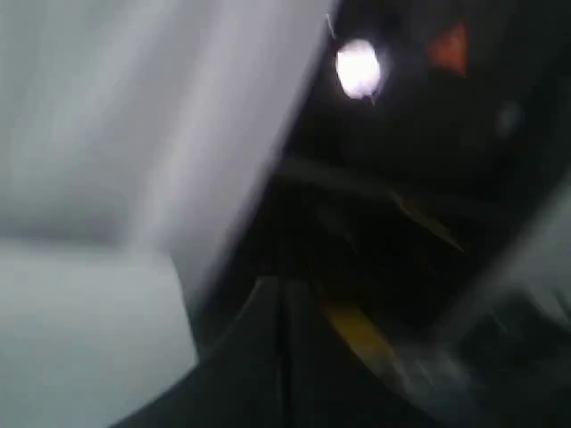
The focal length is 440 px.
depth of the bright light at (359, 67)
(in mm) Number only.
1297
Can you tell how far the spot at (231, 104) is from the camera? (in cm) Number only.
87.1
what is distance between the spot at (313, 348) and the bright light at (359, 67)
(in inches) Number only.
51.1
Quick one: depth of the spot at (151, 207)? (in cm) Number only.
89.1
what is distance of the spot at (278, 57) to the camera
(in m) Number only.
0.874
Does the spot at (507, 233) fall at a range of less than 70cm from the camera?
no
